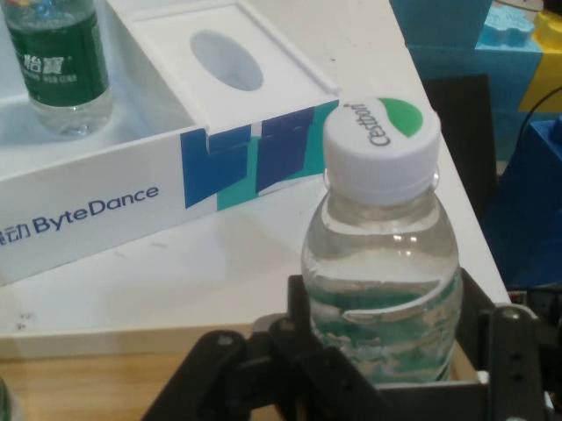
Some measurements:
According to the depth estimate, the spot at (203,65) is 16.2 inches from the camera.
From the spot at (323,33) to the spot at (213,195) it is 12.0 inches.
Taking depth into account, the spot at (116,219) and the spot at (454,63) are 38.7 inches apart.
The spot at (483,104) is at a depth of 44.5 inches.
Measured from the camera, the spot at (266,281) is 13.6 inches away.
